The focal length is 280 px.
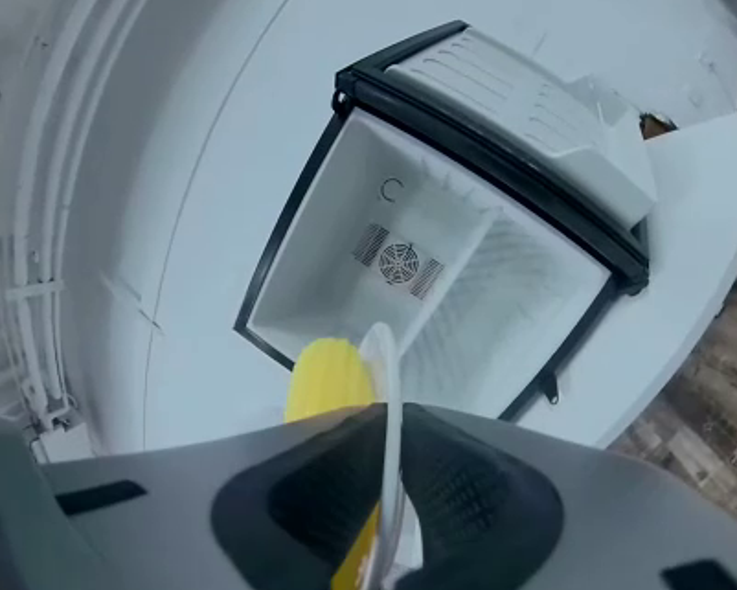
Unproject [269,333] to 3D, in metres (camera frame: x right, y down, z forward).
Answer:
(-0.167, 0.066, 0.463)

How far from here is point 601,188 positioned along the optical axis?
0.242 meters

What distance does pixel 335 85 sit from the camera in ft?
0.935

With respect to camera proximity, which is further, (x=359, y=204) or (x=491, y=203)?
(x=359, y=204)

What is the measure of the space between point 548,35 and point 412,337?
1168mm

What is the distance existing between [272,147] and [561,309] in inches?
46.34

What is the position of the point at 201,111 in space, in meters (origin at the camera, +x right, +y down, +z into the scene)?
(-0.839, -0.863, 1.086)

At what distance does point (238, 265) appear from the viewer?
1.234 m

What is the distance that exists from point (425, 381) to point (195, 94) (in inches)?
63.20

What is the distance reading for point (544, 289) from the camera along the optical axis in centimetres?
43.9

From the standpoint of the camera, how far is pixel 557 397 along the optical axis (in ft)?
1.056

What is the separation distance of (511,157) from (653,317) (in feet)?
0.866

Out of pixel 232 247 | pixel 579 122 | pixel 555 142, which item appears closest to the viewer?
pixel 555 142

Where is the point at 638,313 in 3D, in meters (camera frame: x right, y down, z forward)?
(0.345, 0.034, 0.265)

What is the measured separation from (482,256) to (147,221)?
1.693m

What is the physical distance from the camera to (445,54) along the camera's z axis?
1.115 ft

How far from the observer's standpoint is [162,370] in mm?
1562

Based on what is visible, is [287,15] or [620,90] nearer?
[620,90]

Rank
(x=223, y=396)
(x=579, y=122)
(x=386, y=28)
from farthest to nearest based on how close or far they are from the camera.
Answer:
1. (x=223, y=396)
2. (x=386, y=28)
3. (x=579, y=122)

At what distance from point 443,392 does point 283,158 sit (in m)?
1.047

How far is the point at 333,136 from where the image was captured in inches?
13.24

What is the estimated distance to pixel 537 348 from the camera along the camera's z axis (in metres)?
0.372

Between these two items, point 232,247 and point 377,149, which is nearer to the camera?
point 377,149
